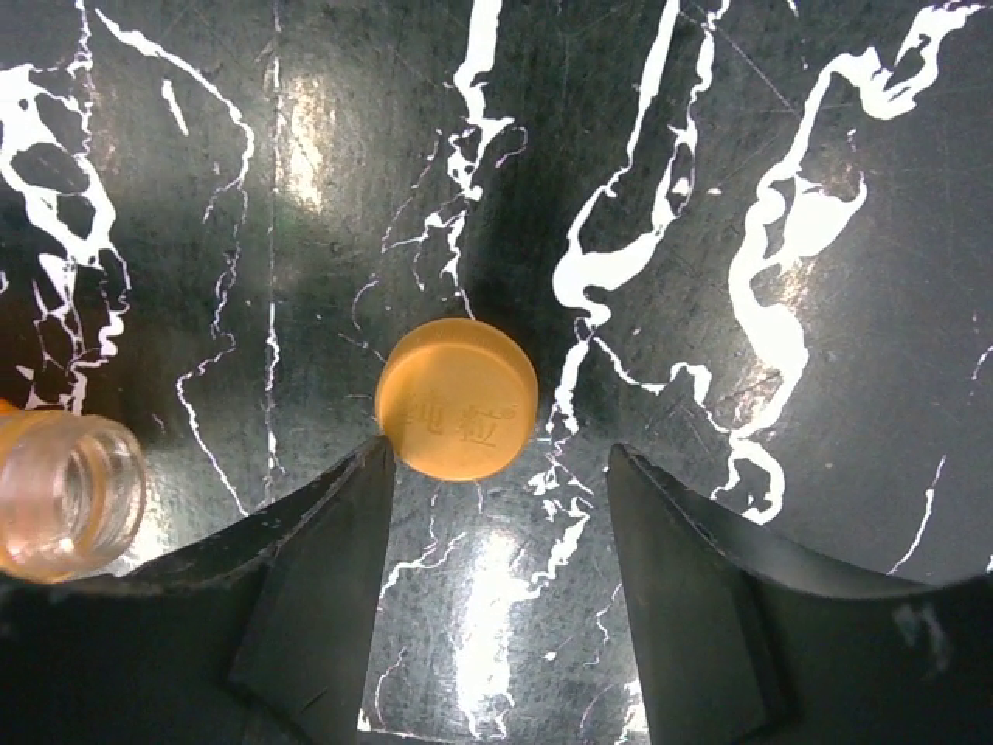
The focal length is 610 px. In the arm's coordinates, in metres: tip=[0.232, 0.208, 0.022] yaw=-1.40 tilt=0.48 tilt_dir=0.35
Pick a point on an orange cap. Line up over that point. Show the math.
Orange cap: pixel (456, 396)
Where the gripper would land: (495, 458)
Gap right in the image ≈ -0.008 m
Gap up in the image ≈ 0.018 m
Image right, in the arm's axes = (cos(yaw), sin(yaw)) = (cos(-1.40), sin(-1.40)) = (0.170, -0.985)
Image up, in the arm's axes = (-sin(yaw), cos(yaw)) = (0.985, 0.170)
Move = gap right × image right + gap up × image up = -0.008 × (0.170, -0.985) + 0.018 × (0.985, 0.170) = (0.016, 0.011) m
New position = tip + move = (0.232, 0.208) + (0.016, 0.011) = (0.248, 0.219) m
Length of the move = √(0.016² + 0.011²) = 0.019 m
Lined up to begin with (within 0.02 m)? 0.019 < 0.02, so yes
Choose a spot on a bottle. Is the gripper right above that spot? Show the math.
Bottle: pixel (73, 481)
Where the gripper would land: (495, 458)
Gap right in the image ≈ -0.096 m
Gap up in the image ≈ 0.000 m
Image right, in the arm's axes = (cos(yaw), sin(yaw)) = (cos(-1.40), sin(-1.40)) = (0.170, -0.985)
Image up, in the arm's axes = (-sin(yaw), cos(yaw)) = (0.985, 0.170)
Move = gap right × image right + gap up × image up = -0.096 × (0.170, -0.985) + 0.000 × (0.985, 0.170) = (-0.016, 0.095) m
New position = tip + move = (0.232, 0.208) + (-0.016, 0.095) = (0.216, 0.303) m
Length of the move = √((-0.016)² + 0.095²) = 0.096 m
Lined up (within 0.02 m)? 0.096 ≥ 0.02, so no
